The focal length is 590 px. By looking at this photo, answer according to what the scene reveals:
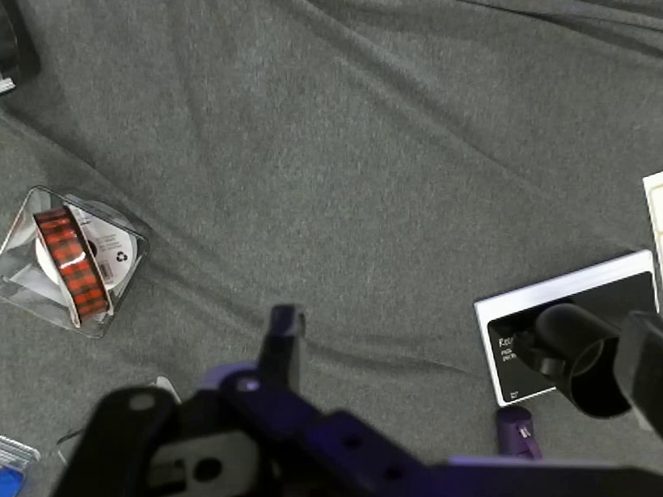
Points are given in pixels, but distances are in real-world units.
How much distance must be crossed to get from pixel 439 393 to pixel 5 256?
0.43m

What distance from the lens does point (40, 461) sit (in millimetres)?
605

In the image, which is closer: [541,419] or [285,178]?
[285,178]

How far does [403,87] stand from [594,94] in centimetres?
18.8

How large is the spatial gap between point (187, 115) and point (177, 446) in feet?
1.55

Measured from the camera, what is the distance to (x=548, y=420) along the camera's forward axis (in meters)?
0.65

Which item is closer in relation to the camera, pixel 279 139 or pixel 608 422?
pixel 279 139

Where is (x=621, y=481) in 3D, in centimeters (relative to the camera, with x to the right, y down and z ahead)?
(4.5, 3.6, 9.0)

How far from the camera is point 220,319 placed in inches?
23.19

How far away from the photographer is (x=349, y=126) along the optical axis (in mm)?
556

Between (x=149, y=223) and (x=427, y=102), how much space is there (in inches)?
11.11

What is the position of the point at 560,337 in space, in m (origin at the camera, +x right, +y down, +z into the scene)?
(0.214, 0.083, 0.542)

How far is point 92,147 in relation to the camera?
54.0 centimetres

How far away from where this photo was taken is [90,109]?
532 millimetres

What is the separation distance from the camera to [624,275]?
60.7 centimetres

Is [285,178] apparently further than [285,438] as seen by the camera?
Yes

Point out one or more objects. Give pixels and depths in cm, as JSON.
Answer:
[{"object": "red-and-black checked roll", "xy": [74, 264], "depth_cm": 44.3}]

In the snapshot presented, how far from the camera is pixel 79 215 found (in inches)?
20.75
